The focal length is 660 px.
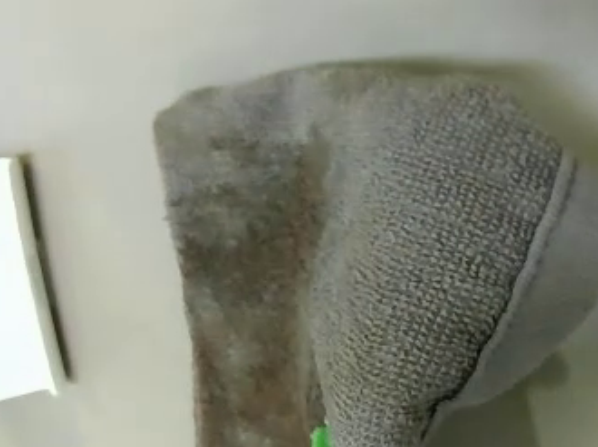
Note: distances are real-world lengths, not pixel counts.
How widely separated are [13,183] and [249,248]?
140 mm

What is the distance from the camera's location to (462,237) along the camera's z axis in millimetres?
117

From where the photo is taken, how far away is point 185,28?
218 mm

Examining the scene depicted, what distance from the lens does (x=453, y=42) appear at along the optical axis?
16.8 cm

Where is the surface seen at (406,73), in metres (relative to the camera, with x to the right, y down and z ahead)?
(0.029, -0.042, 0.178)

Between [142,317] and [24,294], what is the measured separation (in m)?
0.063

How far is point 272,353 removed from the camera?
0.200 metres

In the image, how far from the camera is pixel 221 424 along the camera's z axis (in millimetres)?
219

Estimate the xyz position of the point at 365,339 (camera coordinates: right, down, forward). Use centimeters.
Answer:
(1.2, 2.2, 12.2)

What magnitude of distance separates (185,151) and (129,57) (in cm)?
5.8

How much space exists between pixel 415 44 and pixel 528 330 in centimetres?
9.0

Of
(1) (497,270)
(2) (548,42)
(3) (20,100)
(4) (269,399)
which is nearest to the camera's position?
(1) (497,270)

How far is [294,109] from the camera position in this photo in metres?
0.179

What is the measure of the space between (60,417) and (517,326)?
281 mm

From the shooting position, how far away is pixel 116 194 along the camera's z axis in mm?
255

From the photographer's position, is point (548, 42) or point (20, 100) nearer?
point (548, 42)

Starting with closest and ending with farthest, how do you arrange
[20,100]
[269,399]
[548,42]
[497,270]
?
[497,270]
[548,42]
[269,399]
[20,100]

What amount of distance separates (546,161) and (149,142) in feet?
0.522

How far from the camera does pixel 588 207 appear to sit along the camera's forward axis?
117mm

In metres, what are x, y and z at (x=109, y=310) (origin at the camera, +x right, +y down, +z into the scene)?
(-0.082, 0.037, 0.276)

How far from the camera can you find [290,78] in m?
0.180

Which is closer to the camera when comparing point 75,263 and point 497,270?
point 497,270
